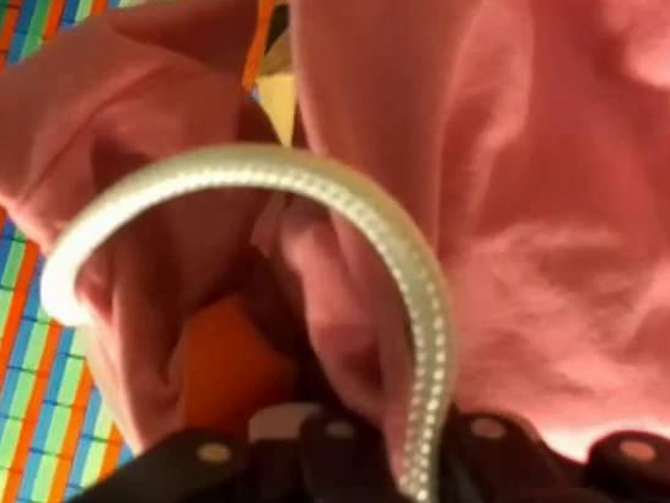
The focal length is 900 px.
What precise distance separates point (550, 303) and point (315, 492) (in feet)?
0.252

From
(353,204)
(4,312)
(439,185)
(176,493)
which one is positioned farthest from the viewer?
(4,312)

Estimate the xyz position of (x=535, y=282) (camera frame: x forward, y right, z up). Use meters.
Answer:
(0.168, 0.035, -0.006)

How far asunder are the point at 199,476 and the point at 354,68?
0.075 metres

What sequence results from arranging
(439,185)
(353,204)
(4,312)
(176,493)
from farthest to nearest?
(4,312) > (439,185) > (353,204) > (176,493)

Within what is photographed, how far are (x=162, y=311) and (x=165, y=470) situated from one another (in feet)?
0.154

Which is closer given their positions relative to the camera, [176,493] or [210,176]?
[176,493]

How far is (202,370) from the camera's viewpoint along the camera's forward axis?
0.151m

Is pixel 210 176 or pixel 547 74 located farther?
pixel 547 74

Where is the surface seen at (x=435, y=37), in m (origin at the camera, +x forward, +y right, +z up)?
(0.157, 0.016, 0.036)

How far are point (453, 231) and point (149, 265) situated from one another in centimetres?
5.3

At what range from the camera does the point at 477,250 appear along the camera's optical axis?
0.537 feet

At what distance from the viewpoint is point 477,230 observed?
0.163 metres

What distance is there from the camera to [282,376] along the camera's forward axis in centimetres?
15.3

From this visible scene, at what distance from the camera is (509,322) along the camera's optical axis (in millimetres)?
168

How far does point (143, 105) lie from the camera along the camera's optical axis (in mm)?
159

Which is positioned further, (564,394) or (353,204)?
(564,394)

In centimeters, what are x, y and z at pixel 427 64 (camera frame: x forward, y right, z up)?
(15.6, 1.5, 3.1)

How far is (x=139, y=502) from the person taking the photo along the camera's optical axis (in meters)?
0.106

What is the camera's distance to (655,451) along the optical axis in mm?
126

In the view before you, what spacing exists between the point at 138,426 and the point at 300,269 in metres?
0.040

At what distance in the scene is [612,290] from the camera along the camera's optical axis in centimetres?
17.1

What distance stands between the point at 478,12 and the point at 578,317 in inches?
2.26
